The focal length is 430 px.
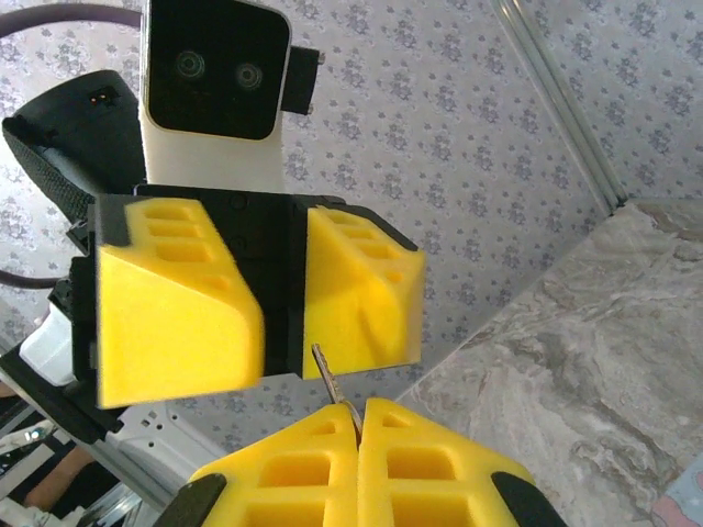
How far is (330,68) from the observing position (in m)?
0.697

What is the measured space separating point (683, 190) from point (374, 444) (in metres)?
0.819

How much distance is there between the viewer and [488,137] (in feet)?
2.533

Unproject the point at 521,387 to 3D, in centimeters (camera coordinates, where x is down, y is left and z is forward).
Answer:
(17.4, -23.4, 59.8)

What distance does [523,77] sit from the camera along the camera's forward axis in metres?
0.767

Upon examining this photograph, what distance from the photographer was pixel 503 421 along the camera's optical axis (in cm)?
56.8

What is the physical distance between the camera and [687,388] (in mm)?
448

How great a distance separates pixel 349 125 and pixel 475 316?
1.392 feet

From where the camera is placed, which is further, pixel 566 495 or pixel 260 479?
pixel 566 495

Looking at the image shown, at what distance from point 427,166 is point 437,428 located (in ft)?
2.357

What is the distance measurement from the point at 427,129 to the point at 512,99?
0.170 m

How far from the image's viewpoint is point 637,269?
0.635m

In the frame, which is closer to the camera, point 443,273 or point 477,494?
point 477,494

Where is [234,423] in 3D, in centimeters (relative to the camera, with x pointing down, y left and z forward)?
(28.6, 21.2, 76.0)

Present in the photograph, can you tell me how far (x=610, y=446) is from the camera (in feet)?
1.477

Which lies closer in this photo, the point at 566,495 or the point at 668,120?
the point at 566,495

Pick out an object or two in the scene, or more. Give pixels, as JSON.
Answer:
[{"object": "key", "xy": [333, 384]}]

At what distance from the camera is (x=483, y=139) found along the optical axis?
0.771 metres
